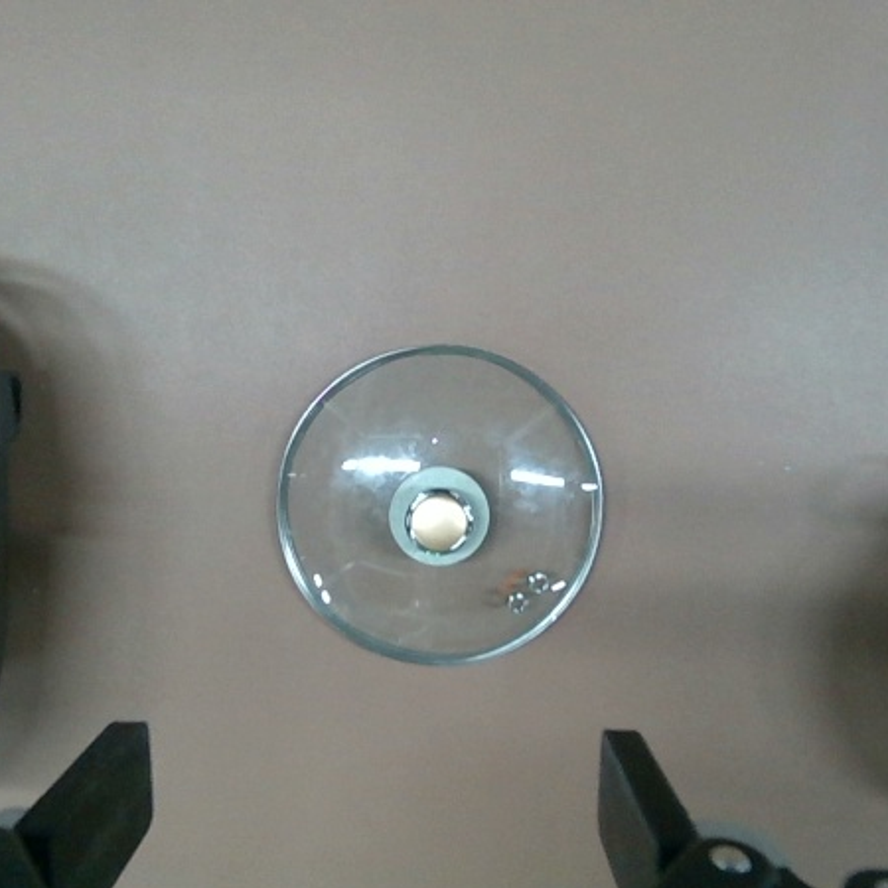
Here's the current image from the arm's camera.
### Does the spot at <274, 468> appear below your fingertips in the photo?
No.

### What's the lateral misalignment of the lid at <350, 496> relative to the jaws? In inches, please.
1.8 inches to the left.

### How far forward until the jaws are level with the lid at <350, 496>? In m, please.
That'd be 0.412 metres.

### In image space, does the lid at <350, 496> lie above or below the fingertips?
In the camera image, the lid at <350, 496> is above the fingertips.

